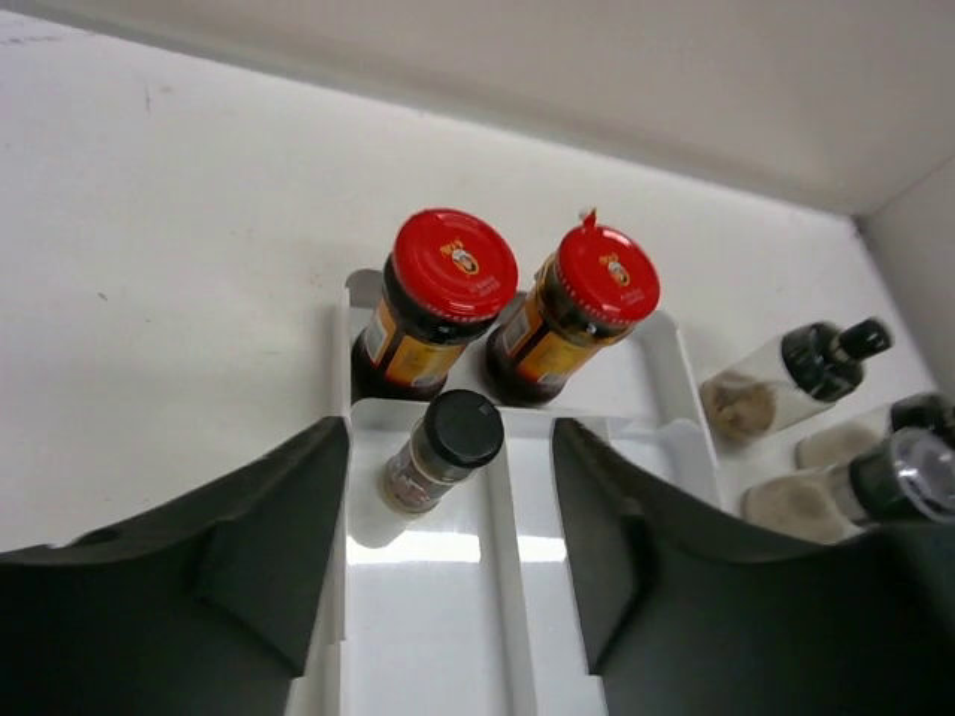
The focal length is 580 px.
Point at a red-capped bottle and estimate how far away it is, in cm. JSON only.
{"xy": [599, 287], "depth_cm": 31.7}
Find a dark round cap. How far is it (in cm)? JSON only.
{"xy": [463, 421], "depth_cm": 28.0}
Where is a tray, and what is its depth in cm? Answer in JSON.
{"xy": [449, 618], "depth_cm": 34.1}
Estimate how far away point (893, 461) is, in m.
0.356
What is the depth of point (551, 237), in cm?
52.6
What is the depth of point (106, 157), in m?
0.404
